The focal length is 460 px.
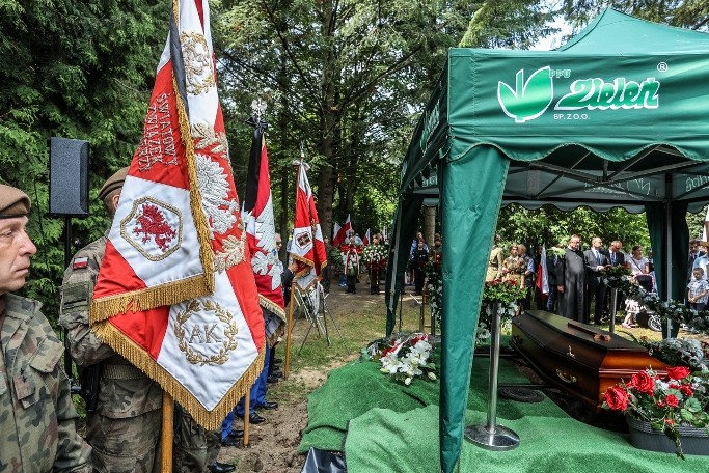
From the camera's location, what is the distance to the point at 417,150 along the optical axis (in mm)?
4875

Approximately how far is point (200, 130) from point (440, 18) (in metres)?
10.3

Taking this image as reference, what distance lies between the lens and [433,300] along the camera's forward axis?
569cm

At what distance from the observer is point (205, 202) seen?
8.02 feet

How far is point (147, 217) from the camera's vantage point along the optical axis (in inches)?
91.9

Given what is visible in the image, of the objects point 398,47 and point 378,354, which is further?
point 398,47

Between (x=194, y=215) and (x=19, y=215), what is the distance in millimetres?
884

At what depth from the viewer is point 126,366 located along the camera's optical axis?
7.71 feet

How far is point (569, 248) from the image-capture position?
10191mm

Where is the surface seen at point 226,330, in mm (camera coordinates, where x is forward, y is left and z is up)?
(2439, 692, -508)

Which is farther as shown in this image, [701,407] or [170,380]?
[701,407]

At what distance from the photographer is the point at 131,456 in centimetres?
230

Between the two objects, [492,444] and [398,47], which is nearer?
[492,444]

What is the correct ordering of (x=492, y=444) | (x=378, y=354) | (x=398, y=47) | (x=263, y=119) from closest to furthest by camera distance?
1. (x=492, y=444)
2. (x=263, y=119)
3. (x=378, y=354)
4. (x=398, y=47)

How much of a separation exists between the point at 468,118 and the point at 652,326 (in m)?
9.27

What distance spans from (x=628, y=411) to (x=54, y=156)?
4.56 m

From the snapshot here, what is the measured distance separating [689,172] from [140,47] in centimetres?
687

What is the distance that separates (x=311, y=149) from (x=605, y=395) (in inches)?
457

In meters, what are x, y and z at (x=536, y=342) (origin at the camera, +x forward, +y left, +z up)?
(5.29, -2.03, -1.20)

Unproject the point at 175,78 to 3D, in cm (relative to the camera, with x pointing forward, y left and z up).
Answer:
(232, 92, 81)

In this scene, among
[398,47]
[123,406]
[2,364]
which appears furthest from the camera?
[398,47]

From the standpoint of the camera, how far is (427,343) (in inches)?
217

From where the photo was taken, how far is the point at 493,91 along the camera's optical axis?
3065 millimetres
